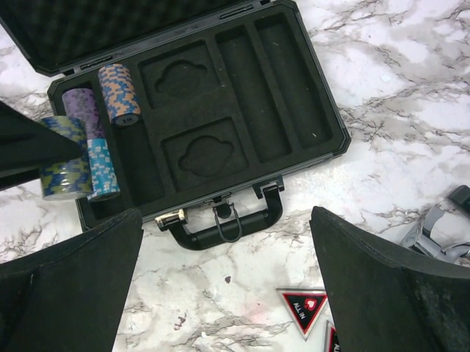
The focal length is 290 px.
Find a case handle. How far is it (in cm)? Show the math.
Position in the image: (230, 231)
Edges: (177, 241), (281, 203)
Size in the image = √((281 - 177)² + (241 - 203)²) = 111 px
Real size ≈ 13.7 cm
Depth = focal length × real size / size in the image = 290 × 13.7 / 111 = 35.8 cm
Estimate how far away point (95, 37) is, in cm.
36.2
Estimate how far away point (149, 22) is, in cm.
36.1
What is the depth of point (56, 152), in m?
0.225
